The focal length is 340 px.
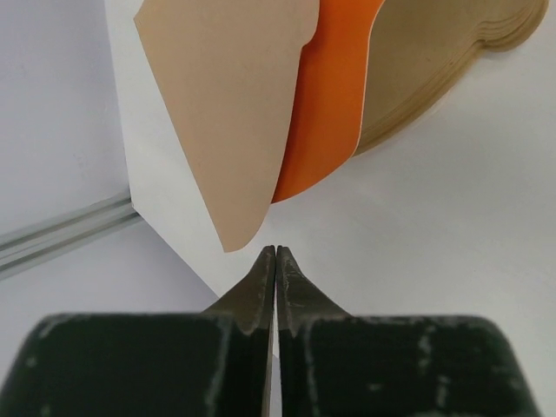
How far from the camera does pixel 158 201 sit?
0.350 metres

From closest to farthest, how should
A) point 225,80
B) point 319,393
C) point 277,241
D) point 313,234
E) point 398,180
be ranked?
1. point 319,393
2. point 225,80
3. point 398,180
4. point 313,234
5. point 277,241

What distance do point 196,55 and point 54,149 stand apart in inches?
11.54

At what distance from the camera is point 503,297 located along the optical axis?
0.445 feet

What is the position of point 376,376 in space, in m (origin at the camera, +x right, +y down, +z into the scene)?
(0.009, 0.015, 0.031)

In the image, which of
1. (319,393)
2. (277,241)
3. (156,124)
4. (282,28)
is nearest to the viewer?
(319,393)

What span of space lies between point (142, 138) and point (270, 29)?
0.871 ft

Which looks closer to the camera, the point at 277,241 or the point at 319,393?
the point at 319,393

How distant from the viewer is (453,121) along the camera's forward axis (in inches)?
4.85

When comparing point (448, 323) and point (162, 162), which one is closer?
point (448, 323)

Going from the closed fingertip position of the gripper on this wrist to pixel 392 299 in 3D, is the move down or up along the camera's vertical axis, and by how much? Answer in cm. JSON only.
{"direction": "down", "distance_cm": 2.8}

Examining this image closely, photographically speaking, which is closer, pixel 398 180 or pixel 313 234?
pixel 398 180

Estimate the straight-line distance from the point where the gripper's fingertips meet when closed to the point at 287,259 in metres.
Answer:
0.026

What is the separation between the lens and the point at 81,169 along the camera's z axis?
371 mm

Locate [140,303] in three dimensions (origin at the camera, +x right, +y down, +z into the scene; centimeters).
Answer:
(-14.9, 9.8, 35.7)

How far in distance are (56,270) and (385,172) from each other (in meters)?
0.370

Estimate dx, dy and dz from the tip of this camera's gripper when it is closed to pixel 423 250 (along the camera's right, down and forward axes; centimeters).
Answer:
(6.6, 0.0, 0.3)

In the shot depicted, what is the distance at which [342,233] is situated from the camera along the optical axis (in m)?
0.184

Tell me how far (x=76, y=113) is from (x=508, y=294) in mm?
377

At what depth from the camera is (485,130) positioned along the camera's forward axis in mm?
117

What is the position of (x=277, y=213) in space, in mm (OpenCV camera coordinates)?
(-2, 1, 218)

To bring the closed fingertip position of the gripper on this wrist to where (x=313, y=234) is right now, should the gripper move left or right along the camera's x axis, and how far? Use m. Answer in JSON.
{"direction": "right", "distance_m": 0.021}

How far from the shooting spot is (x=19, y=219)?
353mm

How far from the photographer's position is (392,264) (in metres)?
0.168

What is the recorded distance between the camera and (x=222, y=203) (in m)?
0.148

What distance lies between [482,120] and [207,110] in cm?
9.9

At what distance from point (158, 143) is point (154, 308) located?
174 millimetres
